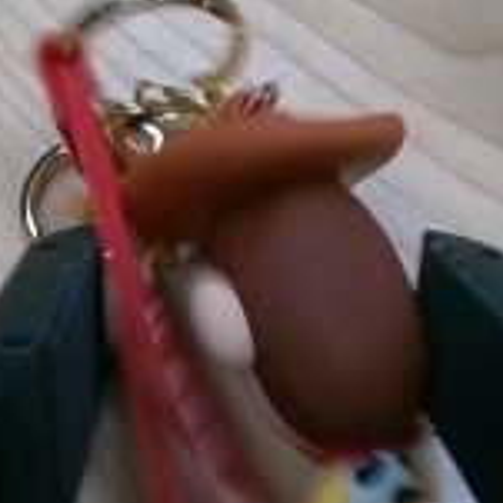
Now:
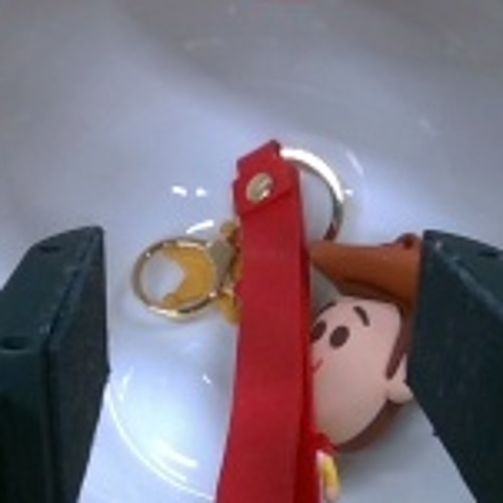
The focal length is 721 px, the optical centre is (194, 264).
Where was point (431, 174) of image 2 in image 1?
out of view
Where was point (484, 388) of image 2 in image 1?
on the gripper
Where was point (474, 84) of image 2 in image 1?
out of view
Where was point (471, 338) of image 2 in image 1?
on the gripper
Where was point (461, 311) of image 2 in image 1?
on the gripper
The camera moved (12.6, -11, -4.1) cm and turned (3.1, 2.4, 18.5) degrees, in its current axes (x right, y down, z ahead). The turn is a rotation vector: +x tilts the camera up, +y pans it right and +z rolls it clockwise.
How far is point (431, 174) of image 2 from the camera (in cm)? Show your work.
In image 1: out of view, so can't triangulate
Depth ≈ 15.8 cm
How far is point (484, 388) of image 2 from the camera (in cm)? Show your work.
In image 1: it moves with the camera, so can't triangulate
Depth ≈ 8.1 cm
